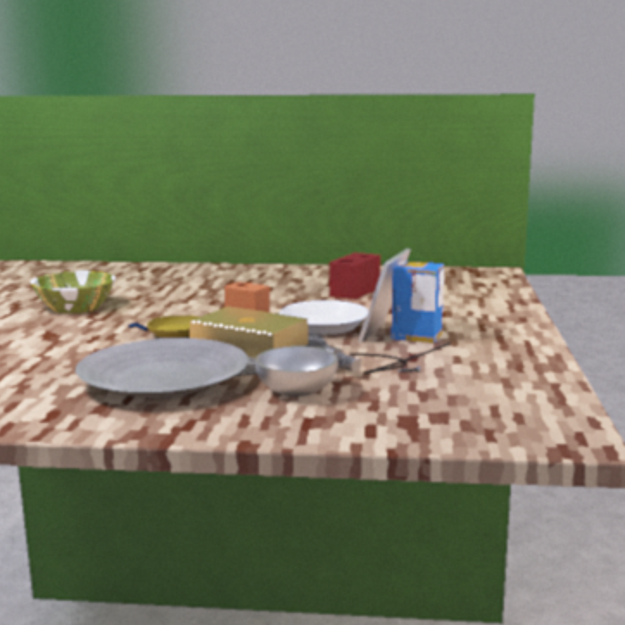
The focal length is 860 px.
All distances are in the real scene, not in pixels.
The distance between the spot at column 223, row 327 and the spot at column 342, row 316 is 25.8cm.
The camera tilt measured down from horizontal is 15 deg.
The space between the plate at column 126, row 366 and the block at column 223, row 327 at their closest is 2.2cm.
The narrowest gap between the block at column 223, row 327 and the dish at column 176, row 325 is 1.9cm.
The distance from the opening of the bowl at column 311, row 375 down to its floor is 3.6cm.
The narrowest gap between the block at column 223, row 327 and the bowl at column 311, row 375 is 6.6cm.
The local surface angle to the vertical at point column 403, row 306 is 0 deg.
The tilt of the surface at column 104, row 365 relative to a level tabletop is 25 deg.
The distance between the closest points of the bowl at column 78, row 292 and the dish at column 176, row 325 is 15.5cm.
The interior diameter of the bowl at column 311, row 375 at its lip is 9.7cm.
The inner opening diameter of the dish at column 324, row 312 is 13.7cm.
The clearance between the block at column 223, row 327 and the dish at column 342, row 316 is 2.7cm.
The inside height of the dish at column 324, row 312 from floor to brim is 1.9cm.
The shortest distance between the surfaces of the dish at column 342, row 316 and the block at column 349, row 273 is 11.5cm.
